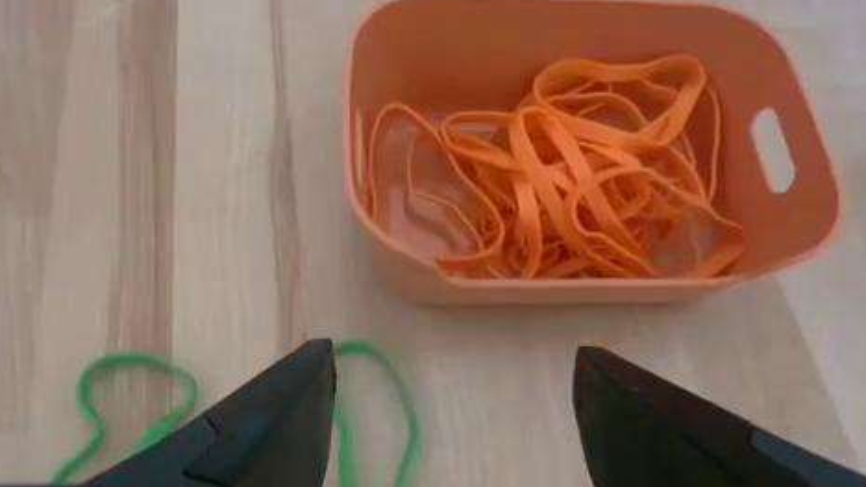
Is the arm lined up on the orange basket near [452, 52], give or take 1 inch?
no
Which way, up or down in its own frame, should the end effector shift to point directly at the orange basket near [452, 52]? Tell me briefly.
It's up in the gripper's frame.
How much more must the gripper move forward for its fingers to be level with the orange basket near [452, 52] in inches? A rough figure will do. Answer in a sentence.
Along where the gripper points, the separation between its tips and the orange basket near [452, 52] is 6 inches.
